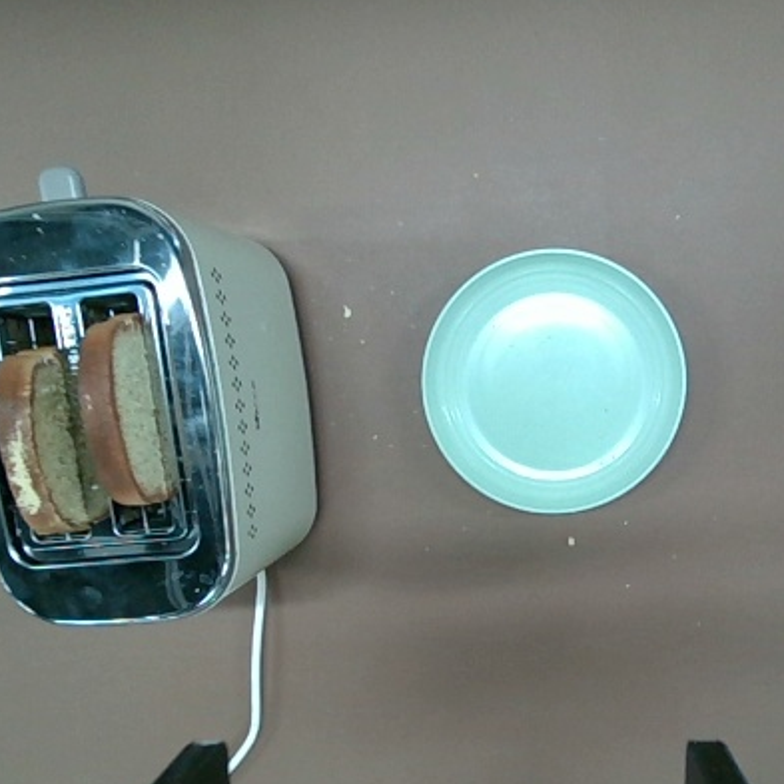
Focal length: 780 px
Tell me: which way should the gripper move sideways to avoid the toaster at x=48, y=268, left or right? right
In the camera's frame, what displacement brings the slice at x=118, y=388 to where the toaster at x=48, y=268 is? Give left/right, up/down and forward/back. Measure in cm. left by 5, up by 7, forward by 3
